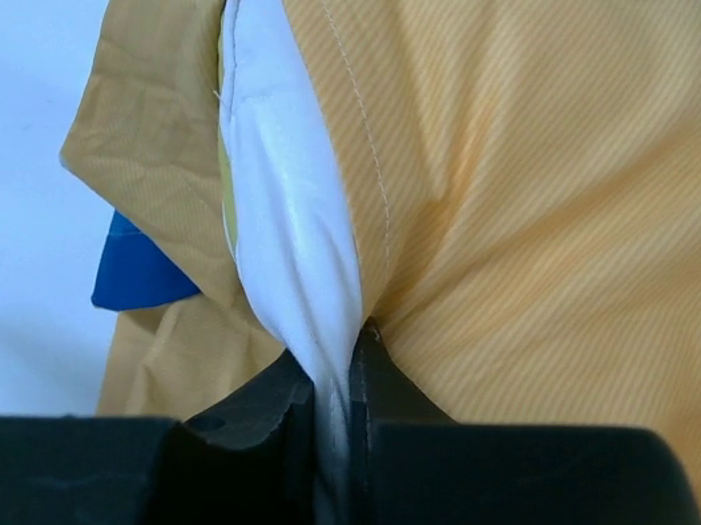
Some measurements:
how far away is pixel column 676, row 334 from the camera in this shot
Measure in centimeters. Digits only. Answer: 17.0
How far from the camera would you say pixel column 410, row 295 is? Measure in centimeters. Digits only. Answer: 15.5
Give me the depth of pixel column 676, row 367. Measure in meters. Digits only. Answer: 0.166
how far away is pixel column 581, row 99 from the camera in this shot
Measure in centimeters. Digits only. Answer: 17.3
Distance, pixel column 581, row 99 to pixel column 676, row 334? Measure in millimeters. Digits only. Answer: 84
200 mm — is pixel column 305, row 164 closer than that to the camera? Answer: Yes.
